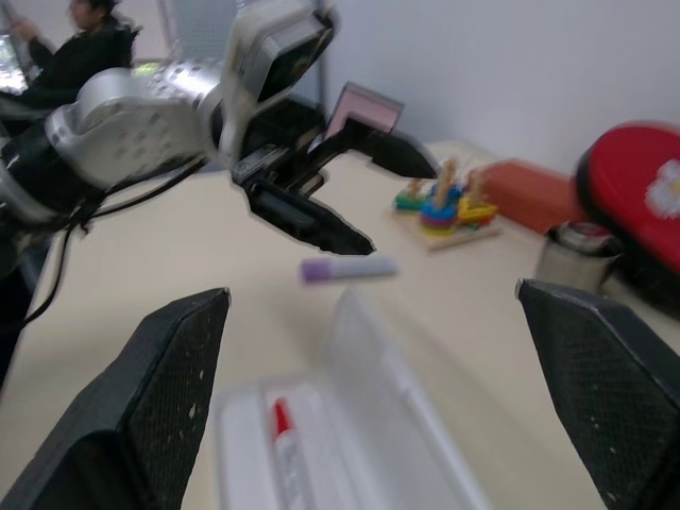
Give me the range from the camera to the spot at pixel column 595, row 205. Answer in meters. Roughly 0.471 meters
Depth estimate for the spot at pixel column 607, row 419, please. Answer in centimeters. Roughly 7.0 centimeters
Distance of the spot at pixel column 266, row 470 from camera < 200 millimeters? No
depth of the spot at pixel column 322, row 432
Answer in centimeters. Roughly 31.1 centimeters
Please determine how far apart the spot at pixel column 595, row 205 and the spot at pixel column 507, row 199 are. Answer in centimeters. Roughly 16.8 centimeters
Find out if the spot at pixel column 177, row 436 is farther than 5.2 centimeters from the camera Yes
